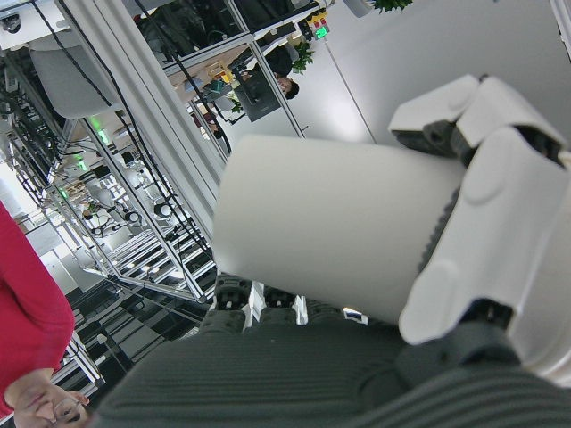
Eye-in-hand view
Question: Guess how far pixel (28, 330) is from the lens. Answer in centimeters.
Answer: around 107.7 cm

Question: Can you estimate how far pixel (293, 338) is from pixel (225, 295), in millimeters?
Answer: around 82 mm

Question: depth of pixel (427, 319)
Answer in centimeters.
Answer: around 8.7 cm

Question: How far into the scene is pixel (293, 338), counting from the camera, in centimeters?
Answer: around 10.4 cm

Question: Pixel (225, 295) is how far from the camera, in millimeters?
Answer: around 181 mm

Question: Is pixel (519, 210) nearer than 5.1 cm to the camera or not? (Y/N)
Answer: N

